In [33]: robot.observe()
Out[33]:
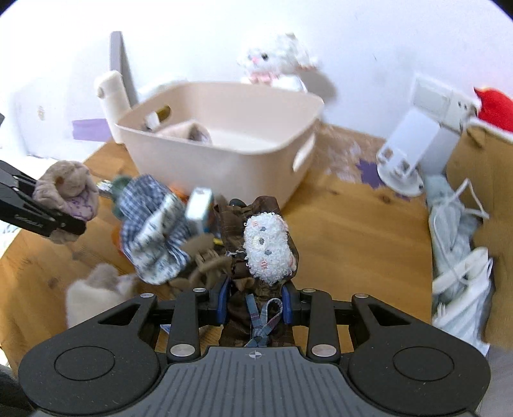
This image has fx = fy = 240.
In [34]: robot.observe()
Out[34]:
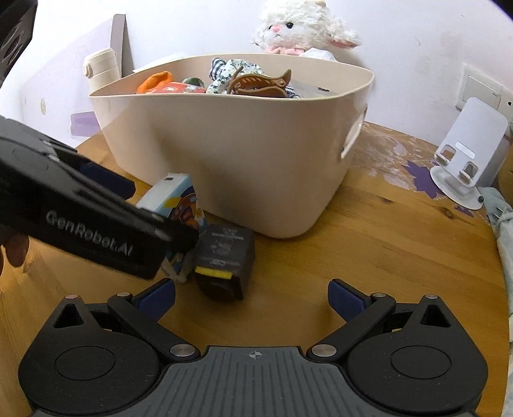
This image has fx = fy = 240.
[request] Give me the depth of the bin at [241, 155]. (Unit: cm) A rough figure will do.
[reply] 14 cm or so.
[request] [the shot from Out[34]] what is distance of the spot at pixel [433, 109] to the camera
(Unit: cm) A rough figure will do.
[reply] It's roughly 30 cm from the lens.
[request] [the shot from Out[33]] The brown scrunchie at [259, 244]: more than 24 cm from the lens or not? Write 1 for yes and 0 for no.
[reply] 0
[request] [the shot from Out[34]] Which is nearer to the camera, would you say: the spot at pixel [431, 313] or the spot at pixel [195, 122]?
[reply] Closer: the spot at pixel [431, 313]
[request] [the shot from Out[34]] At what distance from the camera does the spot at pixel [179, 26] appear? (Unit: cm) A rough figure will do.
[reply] I'd say 39 cm.
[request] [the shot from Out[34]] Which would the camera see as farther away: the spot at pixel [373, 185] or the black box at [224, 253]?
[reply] The spot at pixel [373, 185] is further away.
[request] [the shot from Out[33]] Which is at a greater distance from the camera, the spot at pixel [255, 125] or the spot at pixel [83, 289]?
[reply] My answer is the spot at pixel [255, 125].
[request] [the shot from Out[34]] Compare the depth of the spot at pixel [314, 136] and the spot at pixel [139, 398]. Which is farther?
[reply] The spot at pixel [314, 136], by depth.
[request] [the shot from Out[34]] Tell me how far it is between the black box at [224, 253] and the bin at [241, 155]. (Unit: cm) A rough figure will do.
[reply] Best guess: 6 cm.
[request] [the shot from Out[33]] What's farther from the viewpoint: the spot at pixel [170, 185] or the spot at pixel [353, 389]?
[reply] I think the spot at pixel [170, 185].
